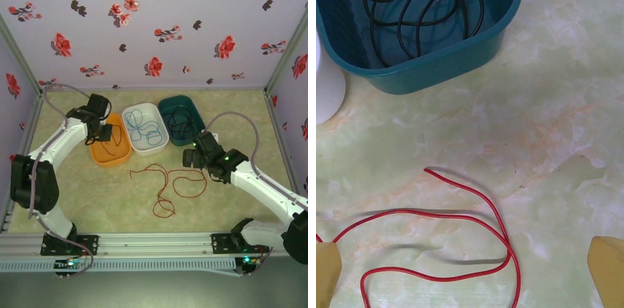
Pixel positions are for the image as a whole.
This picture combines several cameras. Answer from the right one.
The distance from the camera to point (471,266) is 21.6 centimetres.
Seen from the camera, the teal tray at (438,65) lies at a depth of 20.0 centimetres.
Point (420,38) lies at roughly 25.5 centimetres from the camera.
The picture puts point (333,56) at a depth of 18.6 centimetres.
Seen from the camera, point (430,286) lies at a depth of 21.4 centimetres.
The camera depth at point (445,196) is 22.8 centimetres.
